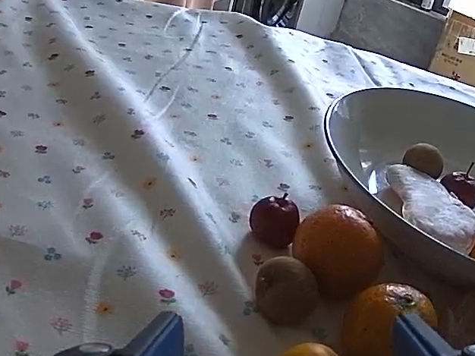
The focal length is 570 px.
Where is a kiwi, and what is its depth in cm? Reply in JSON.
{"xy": [287, 288], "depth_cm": 22.5}
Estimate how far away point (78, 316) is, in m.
0.202
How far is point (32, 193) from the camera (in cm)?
25.0
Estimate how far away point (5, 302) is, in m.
0.197
